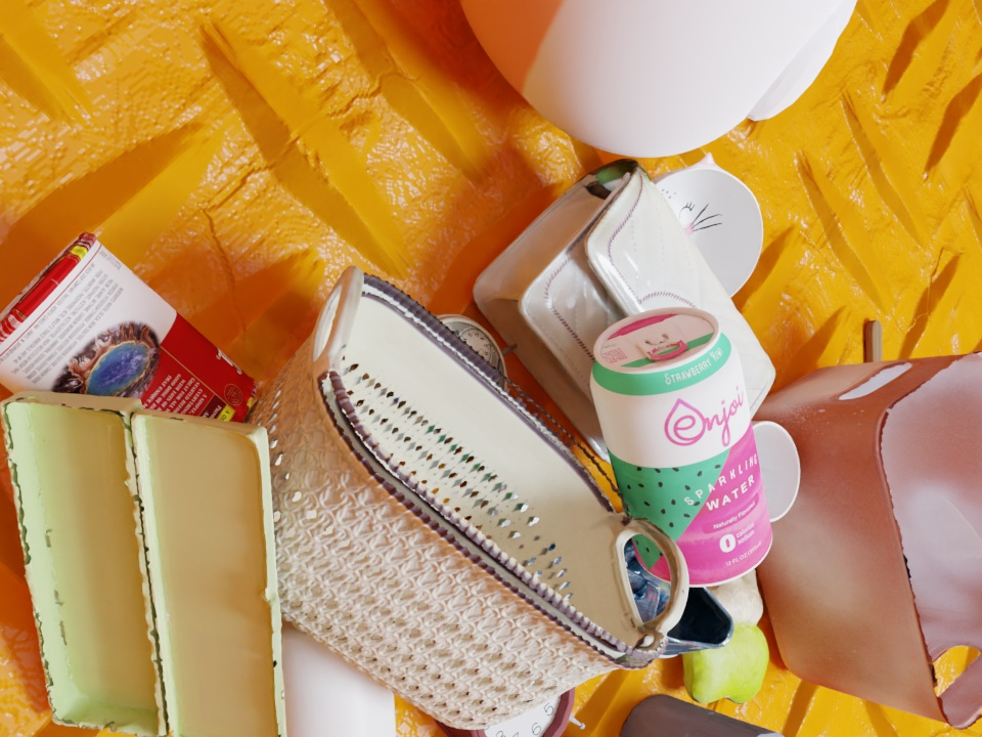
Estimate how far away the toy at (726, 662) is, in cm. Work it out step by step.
Opposite edges: (729, 581), (739, 704)
Real size: about 9.9 cm
Size in the image = sqrt((739 - 729)^2 + (704 - 581)^2) = 123 px
Focal length: about 940 px
Depth = focal length * real size / size in the image = 940 * 9.9 / 123 = 75.7 cm
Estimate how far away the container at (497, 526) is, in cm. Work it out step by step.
Opposite edges: (296, 351), (645, 666)
Real size: about 25.6 cm
Size in the image = sqrt((645 - 296)^2 + (666 - 351)^2) = 470 px
Depth = focal length * real size / size in the image = 940 * 25.6 / 470 = 51.2 cm
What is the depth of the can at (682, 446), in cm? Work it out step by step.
Opposite edges: (649, 310), (717, 584)
Real size: about 17.6 cm
Size in the image = sqrt((717 - 649)^2 + (584 - 310)^2) = 282 px
Depth = focal length * real size / size in the image = 940 * 17.6 / 282 = 58.7 cm
